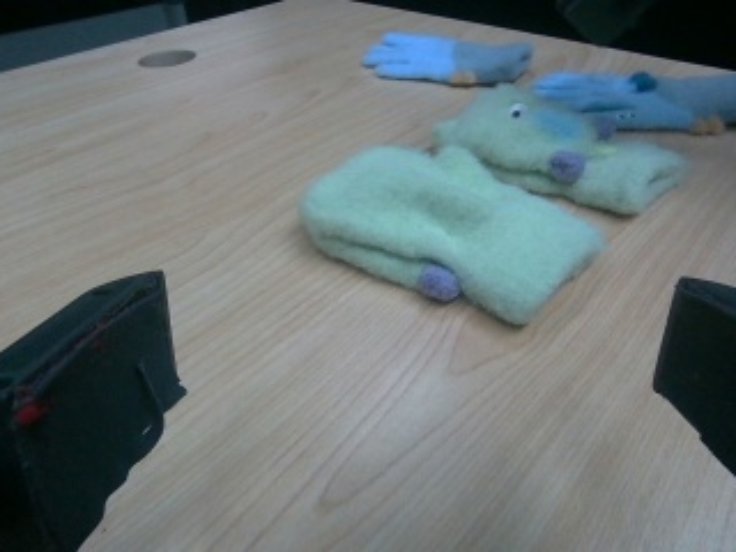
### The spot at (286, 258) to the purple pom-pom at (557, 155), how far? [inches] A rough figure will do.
About 5 in.

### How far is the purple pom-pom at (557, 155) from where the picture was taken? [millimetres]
About 241 mm.

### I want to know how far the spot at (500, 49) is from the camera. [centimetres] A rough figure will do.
About 37 cm.

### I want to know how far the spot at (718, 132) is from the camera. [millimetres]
About 290 mm.

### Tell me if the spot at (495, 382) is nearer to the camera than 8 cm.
No.

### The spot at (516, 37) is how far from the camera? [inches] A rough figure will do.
About 18 in.

